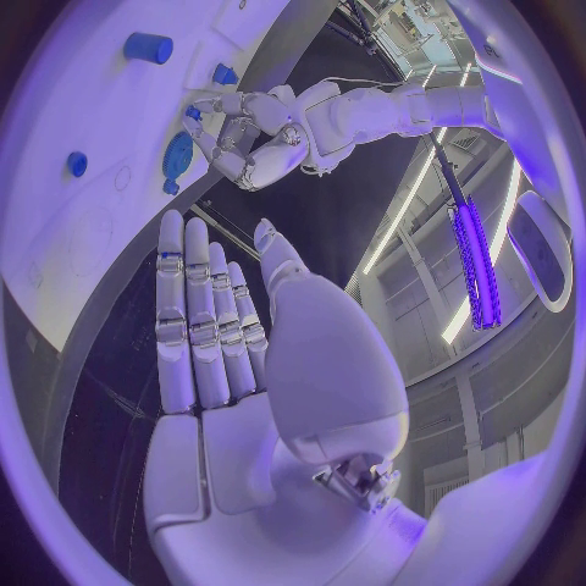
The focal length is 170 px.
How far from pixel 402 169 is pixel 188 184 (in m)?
1.273

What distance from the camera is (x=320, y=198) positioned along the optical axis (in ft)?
3.126

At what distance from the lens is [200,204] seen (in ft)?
2.925

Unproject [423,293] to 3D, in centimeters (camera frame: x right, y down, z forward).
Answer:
(208.3, 1.2, 200.4)

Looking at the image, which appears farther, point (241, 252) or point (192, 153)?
point (241, 252)

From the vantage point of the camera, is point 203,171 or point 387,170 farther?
point 387,170

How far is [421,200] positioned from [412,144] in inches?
88.42

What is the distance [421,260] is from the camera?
1.723 metres

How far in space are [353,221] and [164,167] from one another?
1114mm

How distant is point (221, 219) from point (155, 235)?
78.4cm

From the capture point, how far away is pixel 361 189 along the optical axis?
934 millimetres

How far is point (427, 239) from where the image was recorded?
1962 millimetres

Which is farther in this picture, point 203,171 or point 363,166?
point 363,166

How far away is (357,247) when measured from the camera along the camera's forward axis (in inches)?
45.28

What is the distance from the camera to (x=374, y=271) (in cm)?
277.1

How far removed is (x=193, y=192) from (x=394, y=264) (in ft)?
10.324

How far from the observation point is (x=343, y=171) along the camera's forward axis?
87.6cm

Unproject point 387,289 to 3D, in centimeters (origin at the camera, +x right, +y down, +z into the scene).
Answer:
(180.0, -3.8, 261.6)

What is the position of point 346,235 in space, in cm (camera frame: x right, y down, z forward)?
(41.9, -32.7, 109.3)

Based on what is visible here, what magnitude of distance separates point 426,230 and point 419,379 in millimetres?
1834

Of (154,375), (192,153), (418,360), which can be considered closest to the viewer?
(192,153)

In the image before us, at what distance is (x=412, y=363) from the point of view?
1848 millimetres

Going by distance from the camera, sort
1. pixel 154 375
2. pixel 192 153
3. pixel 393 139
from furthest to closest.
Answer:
1. pixel 393 139
2. pixel 154 375
3. pixel 192 153
